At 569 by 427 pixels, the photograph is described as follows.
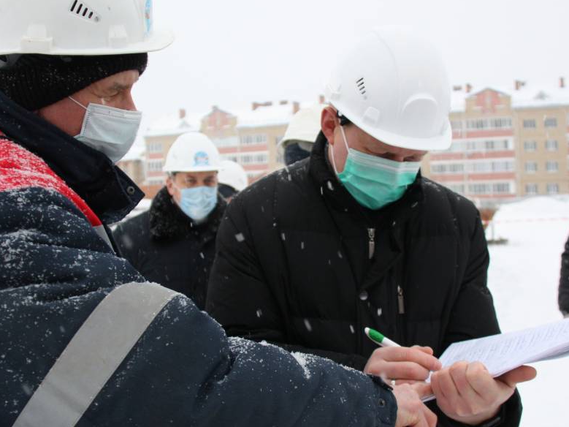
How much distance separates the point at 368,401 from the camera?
1263 mm

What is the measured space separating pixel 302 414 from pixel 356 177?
126 cm

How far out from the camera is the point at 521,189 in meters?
63.2

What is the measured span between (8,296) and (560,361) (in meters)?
8.40

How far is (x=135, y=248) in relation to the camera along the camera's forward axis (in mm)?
4825

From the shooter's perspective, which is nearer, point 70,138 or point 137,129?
point 70,138

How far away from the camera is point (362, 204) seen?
2270 millimetres

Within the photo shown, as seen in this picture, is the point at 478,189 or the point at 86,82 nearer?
the point at 86,82

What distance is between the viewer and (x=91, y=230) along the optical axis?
42.9 inches

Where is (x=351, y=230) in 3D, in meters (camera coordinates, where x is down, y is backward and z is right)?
(0.06, -2.16, 0.24)

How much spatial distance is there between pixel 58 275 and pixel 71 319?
8 centimetres

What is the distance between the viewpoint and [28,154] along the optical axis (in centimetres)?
121

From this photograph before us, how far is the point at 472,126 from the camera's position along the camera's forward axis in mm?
63146

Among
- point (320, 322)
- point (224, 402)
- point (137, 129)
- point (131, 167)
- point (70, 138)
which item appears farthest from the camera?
point (131, 167)

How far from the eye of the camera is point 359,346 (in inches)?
80.8

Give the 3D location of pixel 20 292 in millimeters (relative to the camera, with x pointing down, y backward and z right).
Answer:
(126, -961, -421)

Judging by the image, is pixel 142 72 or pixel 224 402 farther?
pixel 142 72

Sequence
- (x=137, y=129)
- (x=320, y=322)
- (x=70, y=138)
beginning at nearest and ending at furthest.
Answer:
(x=70, y=138)
(x=137, y=129)
(x=320, y=322)

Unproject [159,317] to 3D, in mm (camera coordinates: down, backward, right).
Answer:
(174, -1009, -208)

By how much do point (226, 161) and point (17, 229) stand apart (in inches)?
261

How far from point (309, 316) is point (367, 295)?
208 mm

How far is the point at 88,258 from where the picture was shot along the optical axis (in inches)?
40.3

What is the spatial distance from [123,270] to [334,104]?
58.1 inches
